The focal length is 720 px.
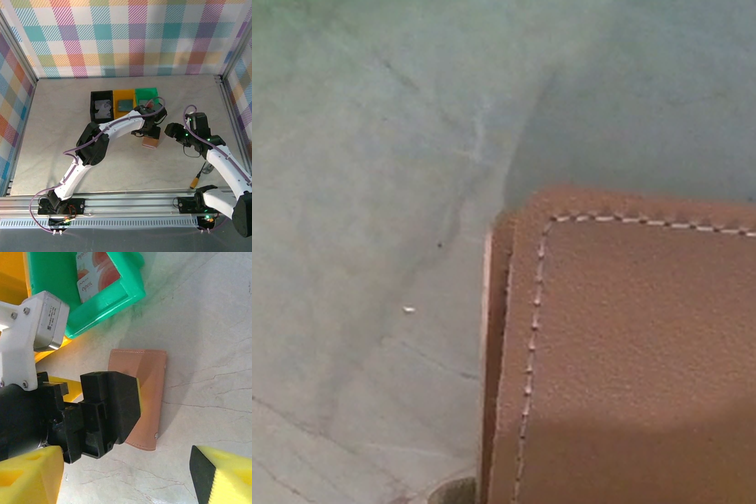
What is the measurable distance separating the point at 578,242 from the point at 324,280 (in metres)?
0.041

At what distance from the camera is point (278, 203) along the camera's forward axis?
0.343 feet

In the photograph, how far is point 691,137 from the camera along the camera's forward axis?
0.103 metres

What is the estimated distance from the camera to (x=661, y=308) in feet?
0.285

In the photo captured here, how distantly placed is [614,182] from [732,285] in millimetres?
26

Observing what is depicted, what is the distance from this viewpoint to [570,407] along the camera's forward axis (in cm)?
8.9

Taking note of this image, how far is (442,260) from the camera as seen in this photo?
0.106 m

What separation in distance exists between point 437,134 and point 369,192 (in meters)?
0.013

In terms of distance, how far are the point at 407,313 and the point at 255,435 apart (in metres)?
0.031

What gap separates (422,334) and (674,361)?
3.9 cm

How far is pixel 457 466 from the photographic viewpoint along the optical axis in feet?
0.362

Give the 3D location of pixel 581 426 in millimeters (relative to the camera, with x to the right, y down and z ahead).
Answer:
(10, 22, 89)

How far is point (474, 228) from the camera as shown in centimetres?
10.5

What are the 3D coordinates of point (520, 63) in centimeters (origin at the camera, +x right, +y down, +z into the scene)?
(0.2, -2.6, 10.2)

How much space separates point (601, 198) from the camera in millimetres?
87

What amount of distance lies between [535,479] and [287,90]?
63 mm

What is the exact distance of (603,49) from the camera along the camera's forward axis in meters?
0.102

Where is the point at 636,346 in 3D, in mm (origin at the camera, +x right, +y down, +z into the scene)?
(16, 12, 88)
